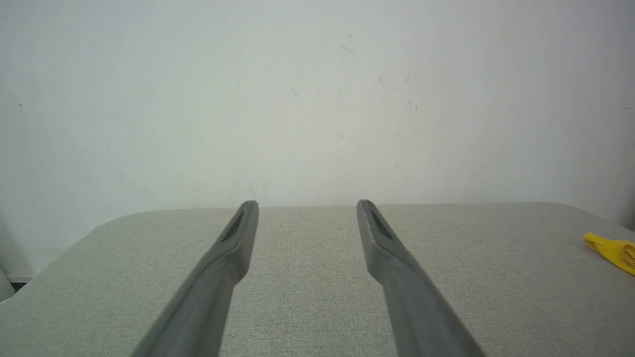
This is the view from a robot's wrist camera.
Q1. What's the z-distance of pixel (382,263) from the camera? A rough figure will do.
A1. 8 centimeters.

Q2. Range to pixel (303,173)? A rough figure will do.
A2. 65 centimeters.

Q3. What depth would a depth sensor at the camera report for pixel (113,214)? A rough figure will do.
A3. 66 centimeters.

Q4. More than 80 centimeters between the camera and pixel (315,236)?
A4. No.

